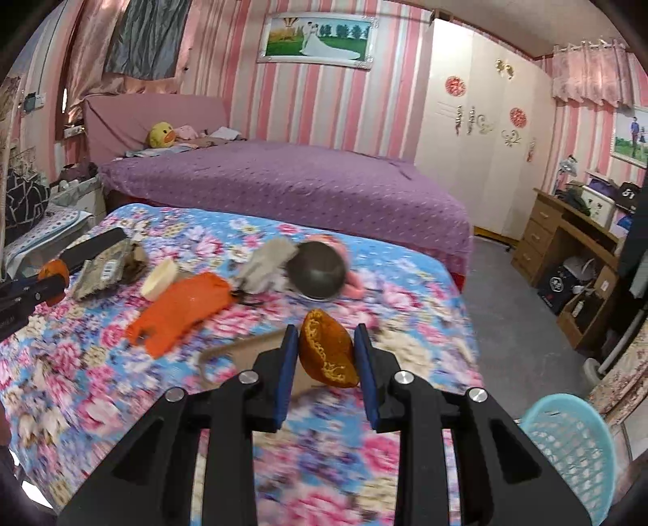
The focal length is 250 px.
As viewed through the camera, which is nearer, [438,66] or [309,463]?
[309,463]

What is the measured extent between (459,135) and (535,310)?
164.3cm

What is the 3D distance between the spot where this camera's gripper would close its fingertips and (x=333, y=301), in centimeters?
18.1

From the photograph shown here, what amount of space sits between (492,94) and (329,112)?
1.78 metres

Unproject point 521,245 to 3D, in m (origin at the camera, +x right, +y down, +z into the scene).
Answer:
(1.743, -0.178, 1.708)

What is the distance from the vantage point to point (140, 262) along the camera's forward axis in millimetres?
279

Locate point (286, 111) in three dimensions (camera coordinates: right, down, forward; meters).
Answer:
(-0.438, -1.792, 2.477)

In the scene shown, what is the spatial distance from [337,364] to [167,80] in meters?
2.47

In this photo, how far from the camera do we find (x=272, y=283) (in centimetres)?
32.0

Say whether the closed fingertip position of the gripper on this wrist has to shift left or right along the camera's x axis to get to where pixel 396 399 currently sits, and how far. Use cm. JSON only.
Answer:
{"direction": "right", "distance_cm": 2.2}

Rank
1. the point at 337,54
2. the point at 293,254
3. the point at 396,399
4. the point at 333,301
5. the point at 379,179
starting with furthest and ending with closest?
1. the point at 337,54
2. the point at 379,179
3. the point at 333,301
4. the point at 293,254
5. the point at 396,399

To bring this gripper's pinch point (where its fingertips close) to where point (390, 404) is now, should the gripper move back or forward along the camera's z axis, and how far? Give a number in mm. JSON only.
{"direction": "back", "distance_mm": 62}

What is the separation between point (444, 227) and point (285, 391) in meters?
1.00

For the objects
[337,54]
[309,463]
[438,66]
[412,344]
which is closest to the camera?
[309,463]

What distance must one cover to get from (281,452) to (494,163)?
2689 mm

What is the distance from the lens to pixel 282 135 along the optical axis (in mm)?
2628

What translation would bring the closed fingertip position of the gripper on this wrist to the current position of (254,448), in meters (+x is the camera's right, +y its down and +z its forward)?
(-0.054, 0.101, 0.016)

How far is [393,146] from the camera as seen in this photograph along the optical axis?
2.54 metres

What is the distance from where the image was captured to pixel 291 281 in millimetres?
313

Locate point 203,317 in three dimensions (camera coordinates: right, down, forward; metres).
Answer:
(-0.127, 0.054, 0.236)

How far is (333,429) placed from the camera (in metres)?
0.17

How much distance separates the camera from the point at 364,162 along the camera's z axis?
1677 mm

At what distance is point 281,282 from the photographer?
0.32 meters

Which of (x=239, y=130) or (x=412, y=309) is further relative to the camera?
(x=239, y=130)

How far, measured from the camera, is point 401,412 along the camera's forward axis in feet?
0.21

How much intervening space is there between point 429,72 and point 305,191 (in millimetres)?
1891

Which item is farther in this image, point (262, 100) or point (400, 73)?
point (262, 100)
